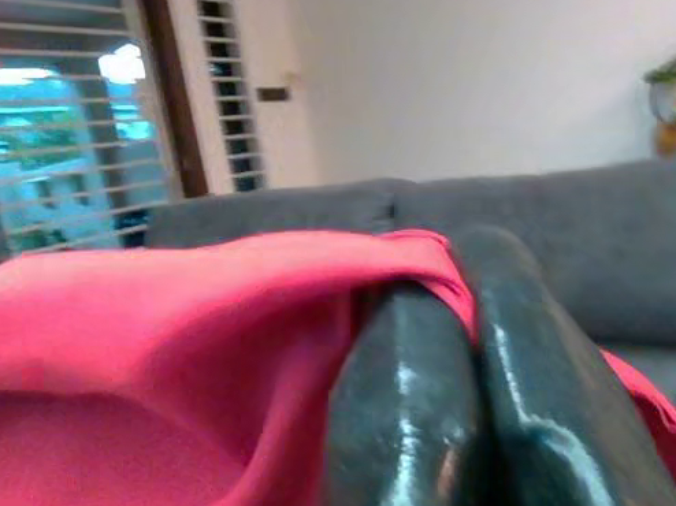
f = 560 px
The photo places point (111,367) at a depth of 7.9 centimetres.
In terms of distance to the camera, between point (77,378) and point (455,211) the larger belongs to point (455,211).
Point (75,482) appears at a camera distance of 10.3 centimetres.
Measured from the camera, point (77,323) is 8.6 centimetres away.
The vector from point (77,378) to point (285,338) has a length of 3.6 centimetres.
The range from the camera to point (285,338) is 7.5 centimetres.
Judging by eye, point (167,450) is 9.0 centimetres from the camera.
